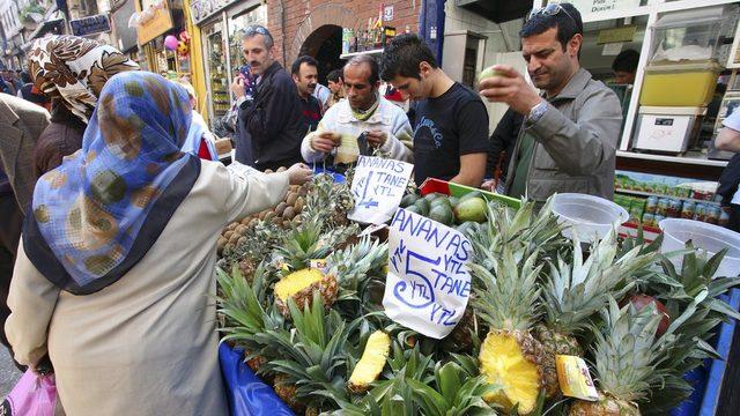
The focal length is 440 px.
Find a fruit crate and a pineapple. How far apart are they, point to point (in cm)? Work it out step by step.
Fruit crate: pixel (463, 191), depth ≈ 149.5 cm
Pineapple: pixel (583, 294), depth ≈ 90.9 cm
Offset in the image plane ≈ 26.6 cm
Depth offset = 149.5 − 90.9 = 58.6 cm
Total distance = √(offset in the image plane² + depth offset²) = √(26.6² + 58.6²) = 64.4 cm
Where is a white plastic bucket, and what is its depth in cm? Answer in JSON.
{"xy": [587, 215], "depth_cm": 138.0}
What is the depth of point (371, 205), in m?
1.49
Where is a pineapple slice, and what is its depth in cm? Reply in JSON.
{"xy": [305, 289], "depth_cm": 110.3}
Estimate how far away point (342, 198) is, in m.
1.55
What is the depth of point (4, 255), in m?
1.88
